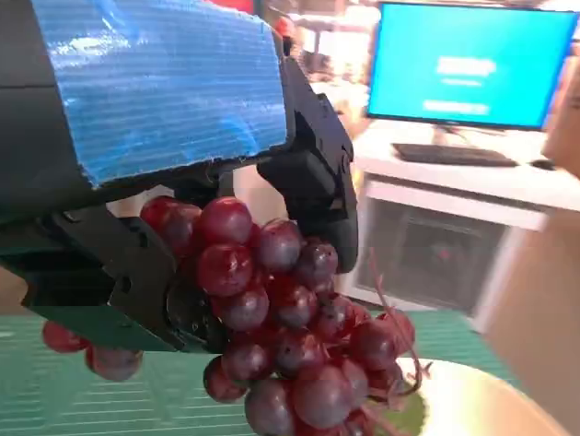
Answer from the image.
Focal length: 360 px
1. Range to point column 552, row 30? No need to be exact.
Approximately 43 inches
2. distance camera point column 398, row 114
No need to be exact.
Approximately 49 inches
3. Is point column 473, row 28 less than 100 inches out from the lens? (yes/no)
Yes
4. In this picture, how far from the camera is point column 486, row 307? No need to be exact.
Approximately 60 inches
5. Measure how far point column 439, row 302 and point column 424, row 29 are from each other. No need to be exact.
Approximately 43 inches
